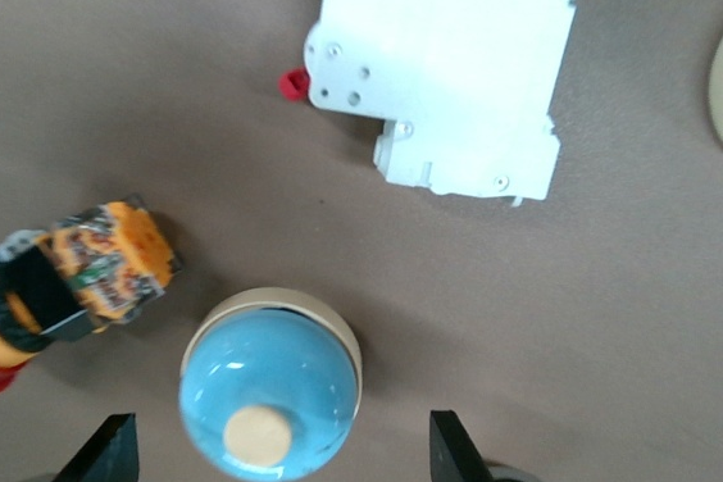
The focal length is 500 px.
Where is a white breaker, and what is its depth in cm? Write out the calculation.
Location: (439, 33)
Opposite edges: (322, 11), (558, 70)
Apparent size = sqrt((558 - 322)**2 + (70 - 11)**2) = 243 px
Physical size ~ 6.0 cm
Distance from the camera = focal length * physical size / apparent size = 500 * 6.0 / 243 = 12.3 cm
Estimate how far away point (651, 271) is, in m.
0.17
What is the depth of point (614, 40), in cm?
15.0
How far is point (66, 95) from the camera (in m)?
0.16
